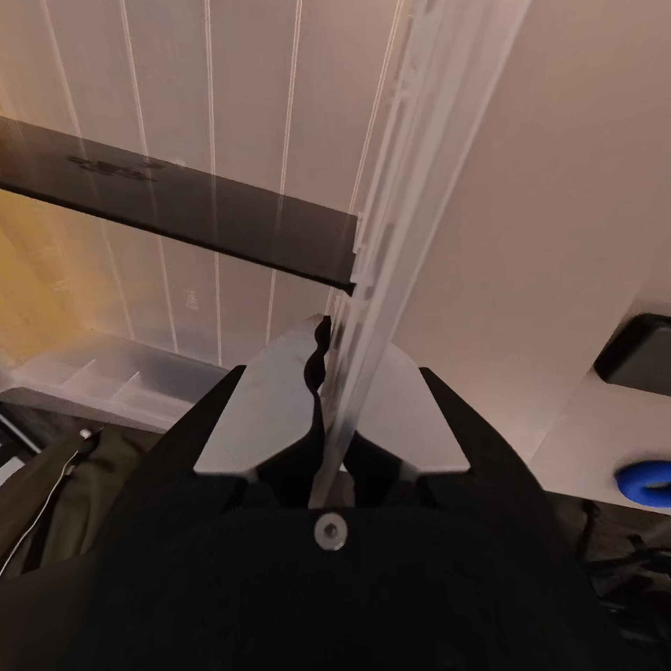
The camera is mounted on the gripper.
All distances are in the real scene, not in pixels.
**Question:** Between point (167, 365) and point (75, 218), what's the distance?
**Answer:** Best guess: 107mm.

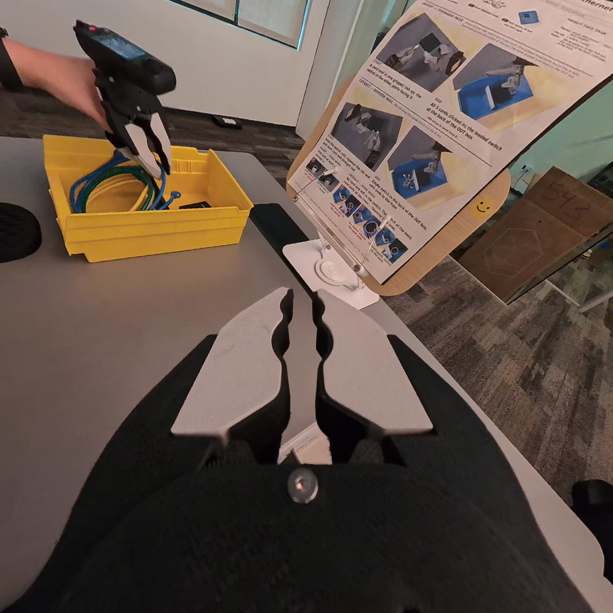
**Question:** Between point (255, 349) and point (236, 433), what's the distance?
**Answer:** Best guess: 30mm.

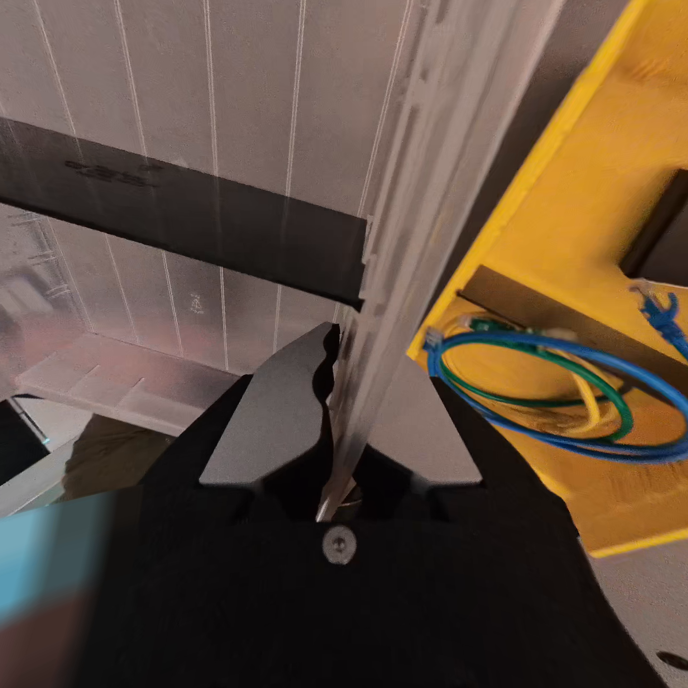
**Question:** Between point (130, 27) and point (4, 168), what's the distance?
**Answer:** Best guess: 67mm.

